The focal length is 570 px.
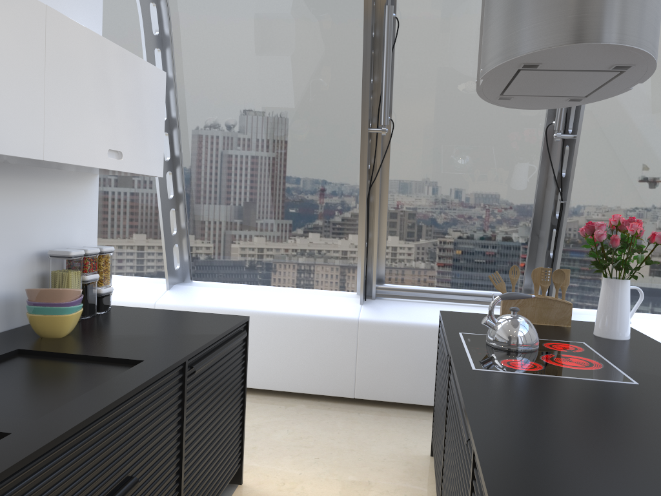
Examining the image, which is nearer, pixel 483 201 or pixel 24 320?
pixel 24 320

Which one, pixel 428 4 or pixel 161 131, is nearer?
pixel 161 131

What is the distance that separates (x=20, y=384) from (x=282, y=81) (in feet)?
9.70

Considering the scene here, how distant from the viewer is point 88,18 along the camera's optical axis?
2733 mm

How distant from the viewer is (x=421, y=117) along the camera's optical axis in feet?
13.3

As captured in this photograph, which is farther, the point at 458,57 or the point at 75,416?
the point at 458,57

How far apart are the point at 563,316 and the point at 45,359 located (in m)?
2.42

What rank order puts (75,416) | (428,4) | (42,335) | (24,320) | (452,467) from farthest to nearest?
1. (428,4)
2. (24,320)
3. (42,335)
4. (452,467)
5. (75,416)

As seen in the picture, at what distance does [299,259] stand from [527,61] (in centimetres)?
288

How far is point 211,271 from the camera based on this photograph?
4.74 m

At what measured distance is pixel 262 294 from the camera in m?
4.44

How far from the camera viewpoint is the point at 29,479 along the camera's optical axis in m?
1.23

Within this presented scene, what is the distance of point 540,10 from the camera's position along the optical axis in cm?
181

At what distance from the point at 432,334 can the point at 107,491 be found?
2.78 meters

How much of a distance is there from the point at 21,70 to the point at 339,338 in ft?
9.20

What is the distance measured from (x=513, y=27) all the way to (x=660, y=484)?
143 centimetres

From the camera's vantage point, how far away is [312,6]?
390 centimetres

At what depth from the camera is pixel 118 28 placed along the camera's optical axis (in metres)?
4.17

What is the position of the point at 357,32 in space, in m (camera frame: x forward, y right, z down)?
(3.93, 0.18, -1.48)

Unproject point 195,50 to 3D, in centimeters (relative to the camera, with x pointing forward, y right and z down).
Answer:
(414, -98, -143)

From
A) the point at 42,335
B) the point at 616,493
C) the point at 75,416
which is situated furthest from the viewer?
the point at 42,335

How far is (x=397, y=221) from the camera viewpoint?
4.34m

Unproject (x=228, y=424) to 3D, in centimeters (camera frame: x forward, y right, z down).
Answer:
(263, -47, 81)
